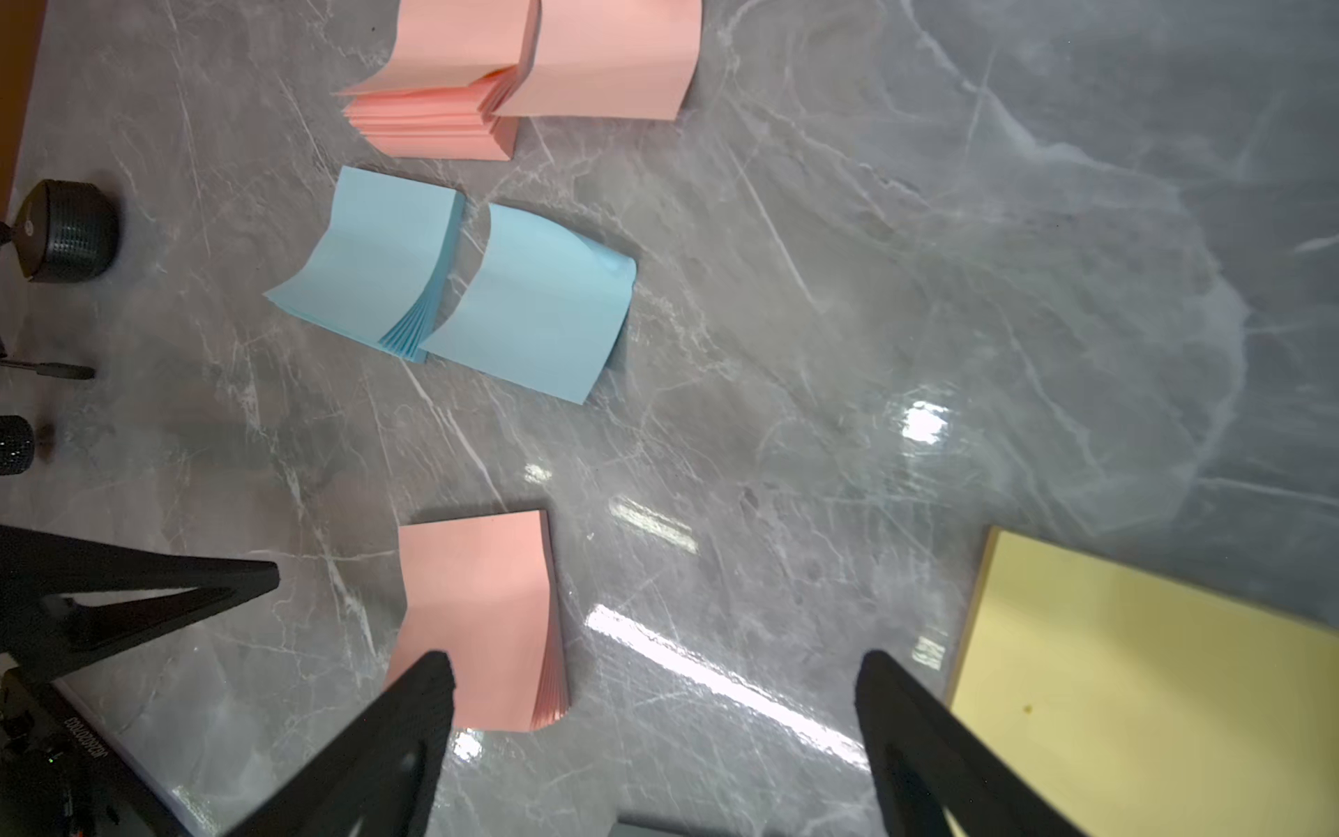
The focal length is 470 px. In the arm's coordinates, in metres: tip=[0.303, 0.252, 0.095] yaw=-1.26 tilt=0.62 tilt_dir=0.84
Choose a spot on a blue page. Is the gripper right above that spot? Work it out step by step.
Blue page: at (532, 326)
Going straight down, the gripper lands at: (733, 571)
Error right in the image ~ -0.082 m
Error up in the image ~ 0.087 m
Image right, in the arm's axes = (cos(yaw), sin(yaw)) = (cos(-1.26), sin(-1.26)) = (0.306, -0.952)
Image up, in the arm's axes = (-sin(yaw), cos(yaw)) = (0.952, 0.306)
Move = error right * image right + error up * image up = -0.082 * (0.306, -0.952) + 0.087 * (0.952, 0.306) = (0.058, 0.105) m
New position = tip + move = (0.303, 0.252) + (0.058, 0.105) = (0.361, 0.357) m
Length of the move = sqrt(0.058**2 + 0.105**2) = 0.120 m
Lined up (within 0.02 m)? 0.120 >= 0.02, so no
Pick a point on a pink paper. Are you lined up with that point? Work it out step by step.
Pink paper: at (476, 565)
Going straight down, the gripper lands at: (733, 571)
Error right in the image ~ -0.113 m
Error up in the image ~ -0.008 m
Image right, in the arm's axes = (cos(yaw), sin(yaw)) = (cos(-1.26), sin(-1.26)) = (0.306, -0.952)
Image up, in the arm's axes = (-sin(yaw), cos(yaw)) = (0.952, 0.306)
Move = error right * image right + error up * image up = -0.113 * (0.306, -0.952) + (-0.008) * (0.952, 0.306) = (-0.042, 0.105) m
New position = tip + move = (0.303, 0.252) + (-0.042, 0.105) = (0.261, 0.357) m
Length of the move = sqrt((-0.042)**2 + 0.105**2) = 0.113 m
Lined up (within 0.02 m)? 0.113 >= 0.02, so no
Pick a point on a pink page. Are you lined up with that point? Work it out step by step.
Pink page: at (616, 50)
Going straight down, the gripper lands at: (733, 571)
Error right in the image ~ -0.048 m
Error up in the image ~ 0.194 m
Image right, in the arm's axes = (cos(yaw), sin(yaw)) = (cos(-1.26), sin(-1.26)) = (0.306, -0.952)
Image up, in the arm's axes = (-sin(yaw), cos(yaw)) = (0.952, 0.306)
Move = error right * image right + error up * image up = -0.048 * (0.306, -0.952) + 0.194 * (0.952, 0.306) = (0.170, 0.105) m
New position = tip + move = (0.303, 0.252) + (0.170, 0.105) = (0.473, 0.357) m
Length of the move = sqrt(0.170**2 + 0.105**2) = 0.200 m
Lined up (within 0.02 m)? 0.200 >= 0.02, so no
